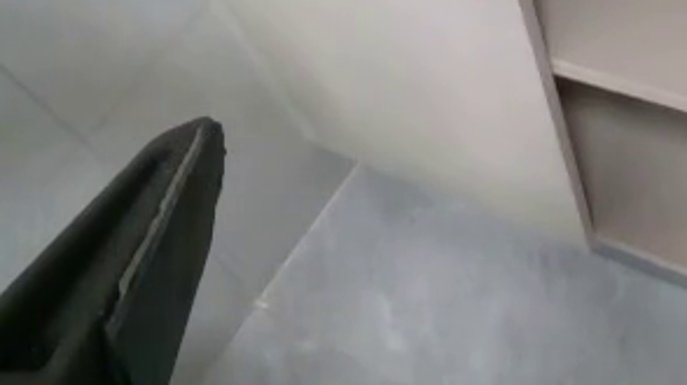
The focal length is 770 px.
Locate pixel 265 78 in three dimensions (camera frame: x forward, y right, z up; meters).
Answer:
(0.981, -0.094, 0.145)

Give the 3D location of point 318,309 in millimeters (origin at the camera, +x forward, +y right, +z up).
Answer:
(1092, -30, -162)

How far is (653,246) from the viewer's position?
2.679 ft

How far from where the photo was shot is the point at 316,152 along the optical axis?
1.093 m

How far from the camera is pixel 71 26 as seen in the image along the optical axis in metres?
0.782

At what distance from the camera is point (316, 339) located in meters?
1.071

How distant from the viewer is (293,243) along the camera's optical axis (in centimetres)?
111.9

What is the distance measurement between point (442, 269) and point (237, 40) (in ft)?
1.318

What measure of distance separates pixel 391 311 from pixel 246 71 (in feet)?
1.211

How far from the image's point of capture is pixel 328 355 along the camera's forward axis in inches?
41.29

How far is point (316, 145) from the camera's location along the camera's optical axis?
109.3 cm

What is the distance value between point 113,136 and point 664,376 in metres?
0.667

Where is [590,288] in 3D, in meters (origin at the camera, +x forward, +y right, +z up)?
(0.934, 0.311, -0.121)

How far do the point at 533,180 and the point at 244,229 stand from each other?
41.8cm

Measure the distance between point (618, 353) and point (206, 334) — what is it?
54.2cm

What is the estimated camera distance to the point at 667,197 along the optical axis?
2.733 feet

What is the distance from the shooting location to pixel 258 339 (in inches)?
43.62

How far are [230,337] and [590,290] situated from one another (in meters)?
0.499
